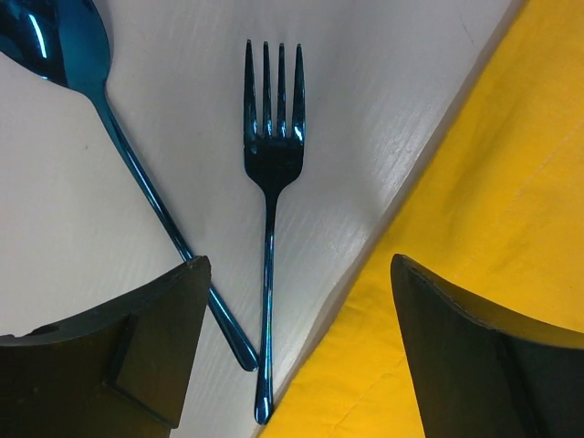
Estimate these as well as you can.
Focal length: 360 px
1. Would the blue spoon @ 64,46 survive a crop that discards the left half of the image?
no
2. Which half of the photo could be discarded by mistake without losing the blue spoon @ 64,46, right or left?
right
